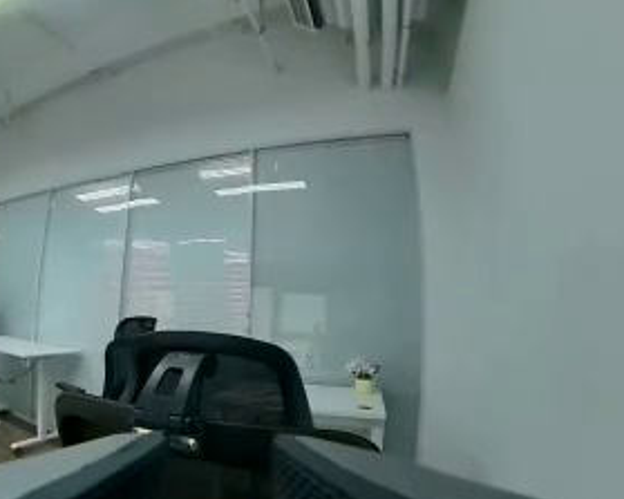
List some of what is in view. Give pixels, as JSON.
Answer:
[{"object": "chair", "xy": [204, 383]}]

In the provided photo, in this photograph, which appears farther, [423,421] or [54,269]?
[54,269]

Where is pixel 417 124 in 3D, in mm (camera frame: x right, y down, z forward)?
(885, -1021, 2792)

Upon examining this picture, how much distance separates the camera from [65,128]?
11.199ft

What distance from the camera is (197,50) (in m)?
3.277

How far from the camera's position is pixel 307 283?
2705 mm

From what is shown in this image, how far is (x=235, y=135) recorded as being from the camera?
301.3cm

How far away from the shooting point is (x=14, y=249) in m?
3.281

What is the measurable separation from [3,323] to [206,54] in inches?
164.75

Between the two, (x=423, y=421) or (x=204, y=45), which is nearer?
(x=423, y=421)

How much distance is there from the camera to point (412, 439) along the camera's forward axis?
2391 mm

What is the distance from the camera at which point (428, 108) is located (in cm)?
280.7

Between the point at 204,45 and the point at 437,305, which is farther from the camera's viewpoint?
the point at 204,45

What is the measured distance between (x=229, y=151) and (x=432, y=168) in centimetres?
173.5

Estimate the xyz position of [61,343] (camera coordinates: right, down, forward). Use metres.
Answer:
(-2.696, 1.025, 2.941)

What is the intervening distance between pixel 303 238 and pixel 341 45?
73.68 inches

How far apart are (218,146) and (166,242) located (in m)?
1.028

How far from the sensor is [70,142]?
3364 mm
